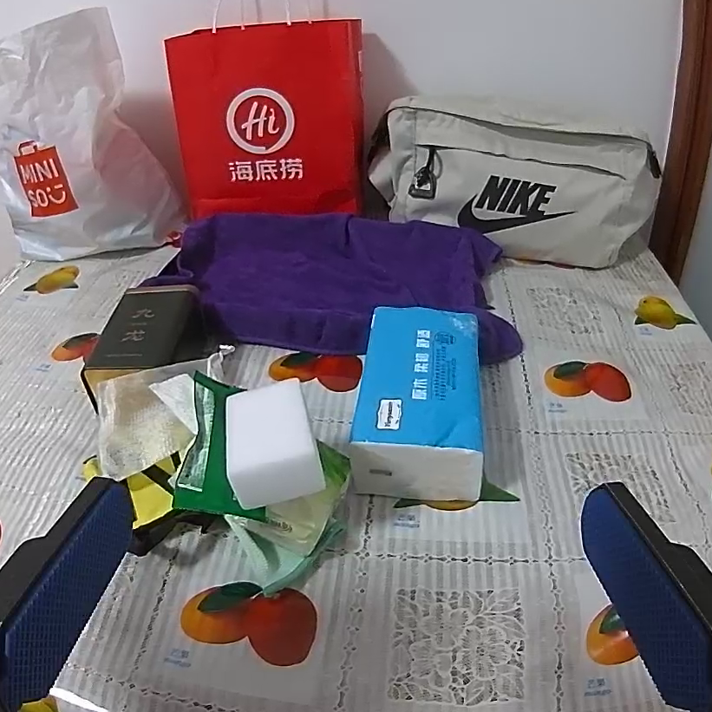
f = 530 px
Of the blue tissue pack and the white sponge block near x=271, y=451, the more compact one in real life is the white sponge block.
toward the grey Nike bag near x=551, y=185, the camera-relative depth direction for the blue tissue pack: farther
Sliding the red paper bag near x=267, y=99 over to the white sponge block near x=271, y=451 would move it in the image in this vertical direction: down.
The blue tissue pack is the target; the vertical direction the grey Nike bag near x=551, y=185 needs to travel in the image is down.
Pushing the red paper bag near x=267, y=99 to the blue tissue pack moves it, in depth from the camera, closer
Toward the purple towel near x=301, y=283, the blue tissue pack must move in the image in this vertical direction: up.
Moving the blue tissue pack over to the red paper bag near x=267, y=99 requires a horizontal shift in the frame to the left.
